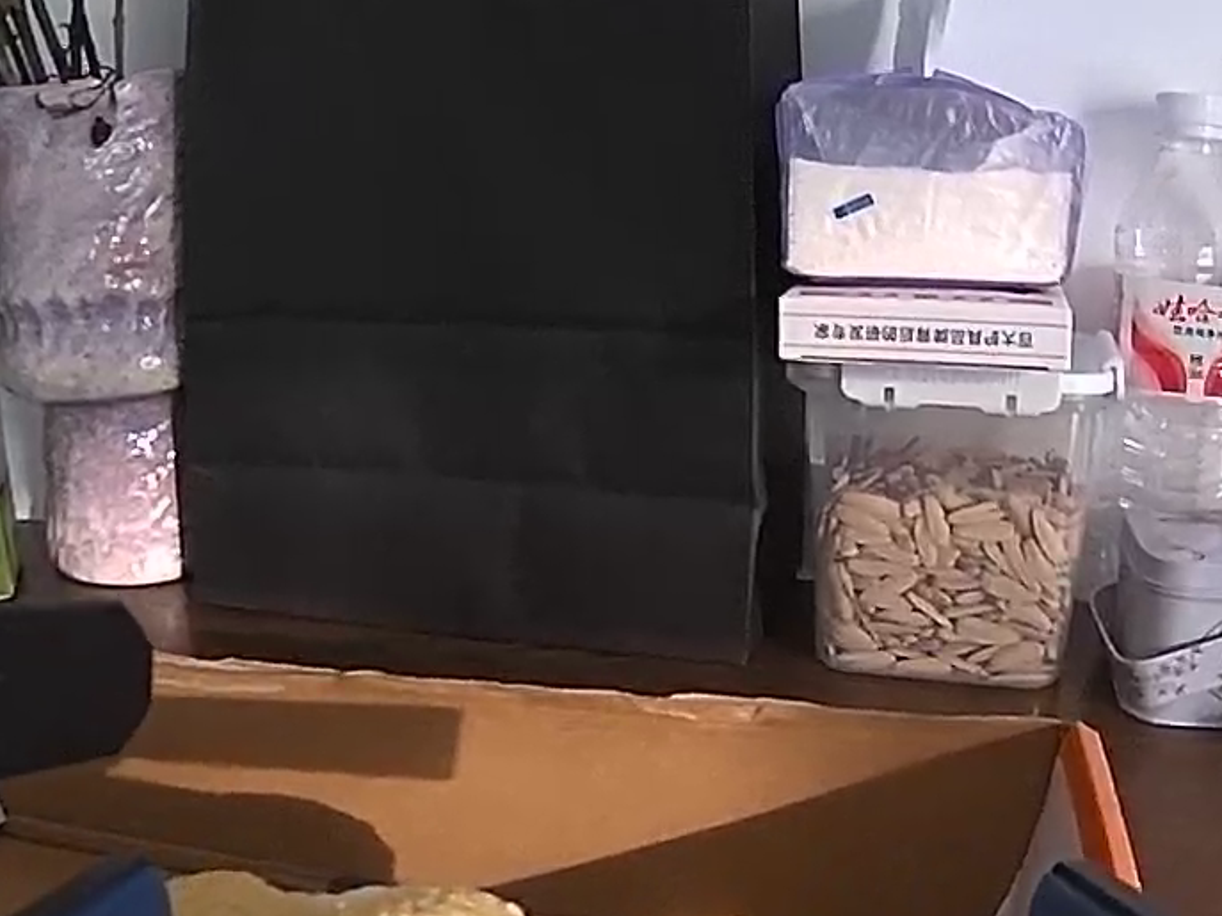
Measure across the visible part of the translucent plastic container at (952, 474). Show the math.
Real size ≈ 10.0 cm
Opposite edges: (814, 533), (1083, 514)
Apparent size = √((1083 − 814)² + (533 − 514)²) = 270 px
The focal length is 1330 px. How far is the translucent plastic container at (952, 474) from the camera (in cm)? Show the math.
Depth = focal length × real size / apparent size = 1330 × 10.0 / 270 = 49.3 cm
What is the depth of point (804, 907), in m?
0.32
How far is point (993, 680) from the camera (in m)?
0.48
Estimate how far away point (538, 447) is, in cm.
51.4
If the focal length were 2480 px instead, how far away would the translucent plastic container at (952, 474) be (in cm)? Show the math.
Depth = focal length × real size / apparent size = 2480 × 10.0 / 270 = 91.9 cm
